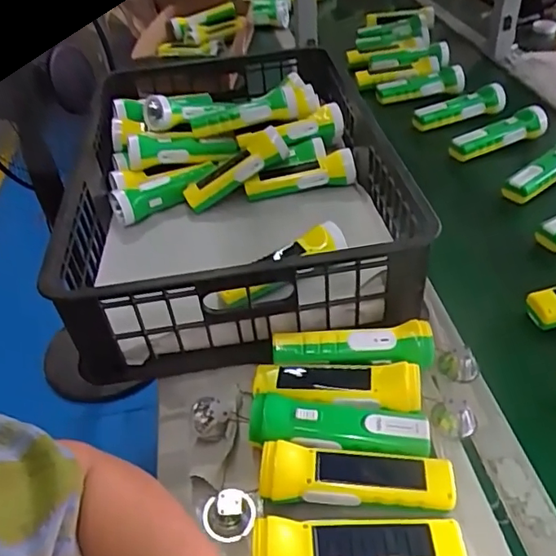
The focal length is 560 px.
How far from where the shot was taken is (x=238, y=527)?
483 millimetres

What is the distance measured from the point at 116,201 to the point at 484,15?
4.302ft

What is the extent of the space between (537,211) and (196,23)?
0.866m

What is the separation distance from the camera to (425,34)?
1.377 m

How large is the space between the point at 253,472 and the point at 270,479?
6.2 cm

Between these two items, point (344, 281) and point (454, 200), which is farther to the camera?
point (454, 200)

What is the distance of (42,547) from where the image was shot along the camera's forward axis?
0.292 metres

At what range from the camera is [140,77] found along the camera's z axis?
0.921 m

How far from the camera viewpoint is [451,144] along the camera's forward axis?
0.971 metres

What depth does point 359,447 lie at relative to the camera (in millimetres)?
504

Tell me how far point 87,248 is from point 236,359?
9.51 inches

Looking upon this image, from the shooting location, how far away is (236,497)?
0.480 m

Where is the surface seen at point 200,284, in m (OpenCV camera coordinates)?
(-0.074, 0.006, 0.532)

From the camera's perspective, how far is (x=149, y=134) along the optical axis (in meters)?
0.860

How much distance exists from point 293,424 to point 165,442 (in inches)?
5.31

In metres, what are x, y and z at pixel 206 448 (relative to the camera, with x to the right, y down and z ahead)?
(-0.069, 0.165, 0.540)

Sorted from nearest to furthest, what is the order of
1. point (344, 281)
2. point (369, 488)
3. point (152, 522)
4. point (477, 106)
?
point (152, 522) → point (369, 488) → point (344, 281) → point (477, 106)

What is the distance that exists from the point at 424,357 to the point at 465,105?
0.675 meters

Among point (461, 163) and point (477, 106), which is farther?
point (477, 106)

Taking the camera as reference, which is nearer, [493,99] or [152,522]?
[152,522]

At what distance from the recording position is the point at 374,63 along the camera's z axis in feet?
4.030

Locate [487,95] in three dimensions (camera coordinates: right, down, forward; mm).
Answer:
(407, -354, 1084)

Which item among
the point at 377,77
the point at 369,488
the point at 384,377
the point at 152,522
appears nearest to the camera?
the point at 152,522
